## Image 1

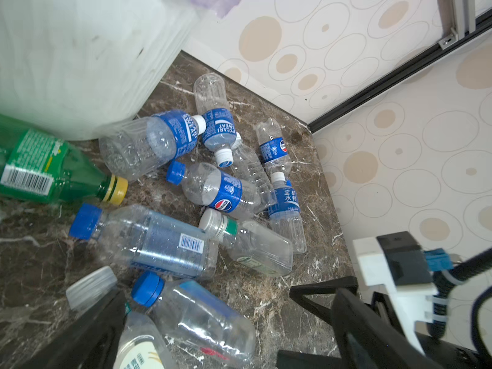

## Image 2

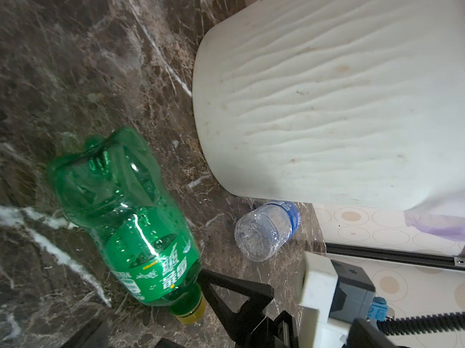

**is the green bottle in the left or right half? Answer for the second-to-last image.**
Left.

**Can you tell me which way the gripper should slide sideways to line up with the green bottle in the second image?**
Left.

